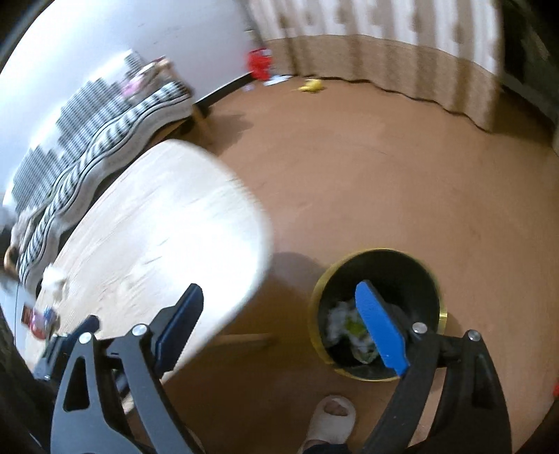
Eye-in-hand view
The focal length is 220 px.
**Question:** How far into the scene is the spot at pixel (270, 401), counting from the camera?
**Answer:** 47.2 cm

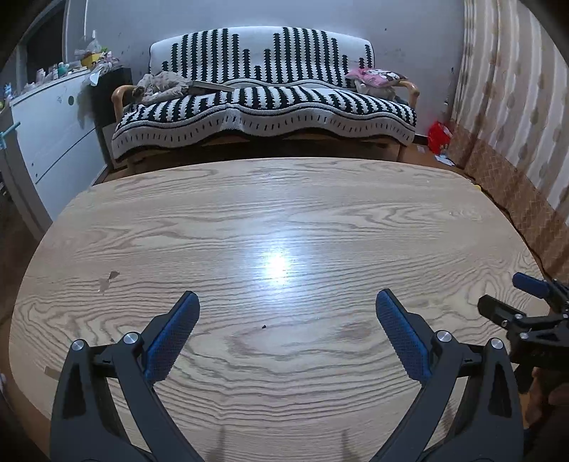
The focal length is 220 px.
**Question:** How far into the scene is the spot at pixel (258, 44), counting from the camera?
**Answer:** 103.1 cm

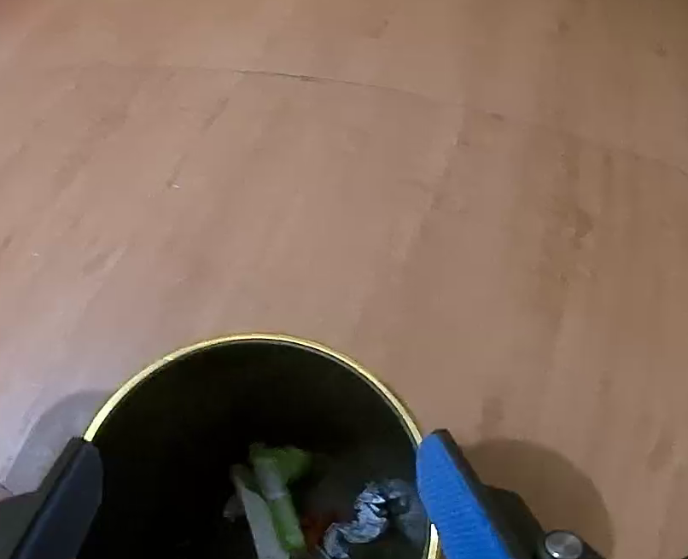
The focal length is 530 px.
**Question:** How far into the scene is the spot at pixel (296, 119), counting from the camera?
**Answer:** 83.4 cm

